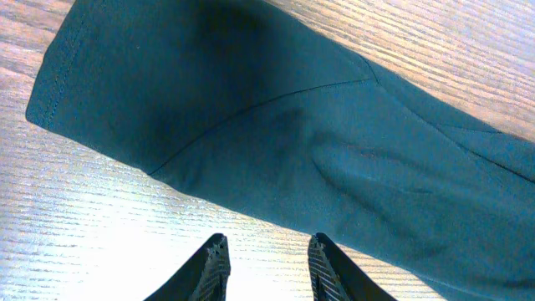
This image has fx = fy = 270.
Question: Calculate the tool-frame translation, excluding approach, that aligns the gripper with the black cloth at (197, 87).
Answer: It's 0.046 m to the left and 0.032 m up.

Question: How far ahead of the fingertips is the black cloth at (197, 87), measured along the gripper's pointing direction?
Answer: About 0.106 m along the axis.

